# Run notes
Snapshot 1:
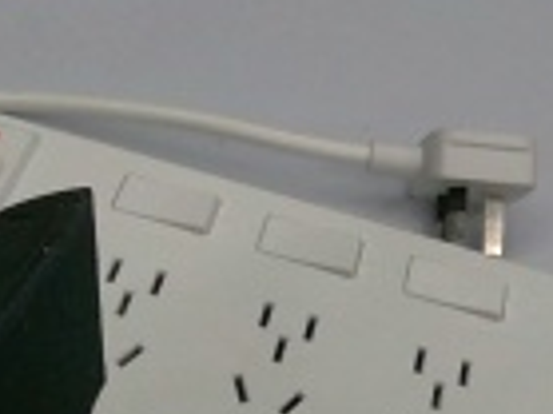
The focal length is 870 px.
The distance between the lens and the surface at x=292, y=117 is 12.4 in.
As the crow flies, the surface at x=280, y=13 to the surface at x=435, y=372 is 6.8 in.
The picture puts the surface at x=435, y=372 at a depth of 9.2 in.
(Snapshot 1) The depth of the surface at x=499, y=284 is 9.9 in.
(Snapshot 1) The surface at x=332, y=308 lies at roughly 9.5 in from the camera.
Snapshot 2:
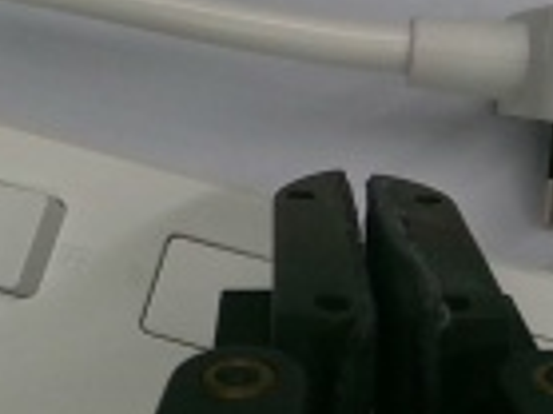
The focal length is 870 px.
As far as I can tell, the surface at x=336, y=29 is 5.1 in from the camera.
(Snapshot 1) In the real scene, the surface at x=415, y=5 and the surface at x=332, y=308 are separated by 6.6 in, point to point.
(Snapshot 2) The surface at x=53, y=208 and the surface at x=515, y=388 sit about 2.7 in from each other.
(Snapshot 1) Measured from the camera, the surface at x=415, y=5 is 14.2 in away.
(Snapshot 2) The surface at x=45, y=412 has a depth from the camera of 4.3 in.
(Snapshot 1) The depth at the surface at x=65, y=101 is 11.5 in.
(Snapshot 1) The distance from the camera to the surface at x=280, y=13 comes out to 13.7 in.
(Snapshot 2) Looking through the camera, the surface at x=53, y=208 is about 4.6 in away.
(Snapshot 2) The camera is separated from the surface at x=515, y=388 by 2.8 in.
